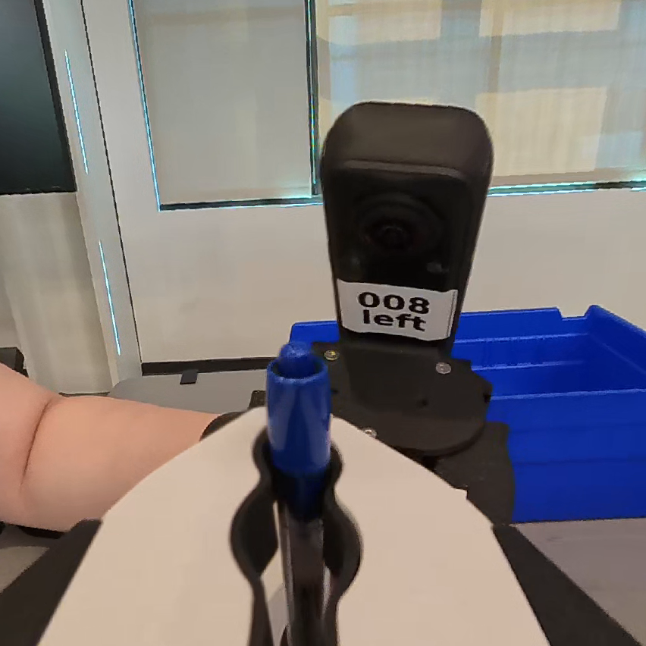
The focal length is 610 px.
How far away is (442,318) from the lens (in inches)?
8.42

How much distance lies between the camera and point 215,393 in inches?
27.49

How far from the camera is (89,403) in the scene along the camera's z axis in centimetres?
41.5

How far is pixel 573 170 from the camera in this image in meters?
3.031

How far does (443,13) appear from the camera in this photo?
9.414ft

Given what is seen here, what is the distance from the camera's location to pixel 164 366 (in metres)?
3.043

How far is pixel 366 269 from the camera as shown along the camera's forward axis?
201 mm

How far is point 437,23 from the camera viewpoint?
2.876 m

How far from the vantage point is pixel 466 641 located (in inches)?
2.68
